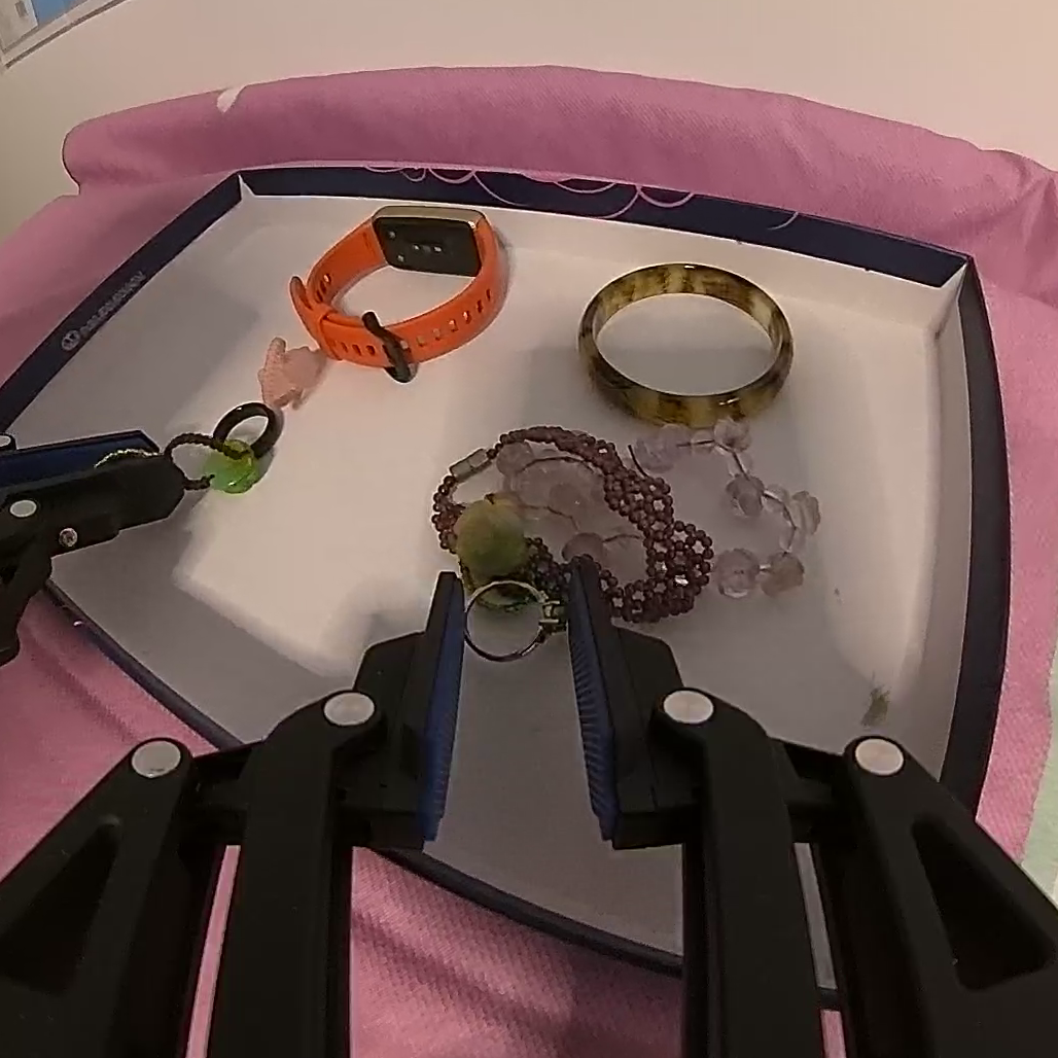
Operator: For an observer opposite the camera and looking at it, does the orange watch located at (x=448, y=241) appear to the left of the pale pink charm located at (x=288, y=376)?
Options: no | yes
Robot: yes
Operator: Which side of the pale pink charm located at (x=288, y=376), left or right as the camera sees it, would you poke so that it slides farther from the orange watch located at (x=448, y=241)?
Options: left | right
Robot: right
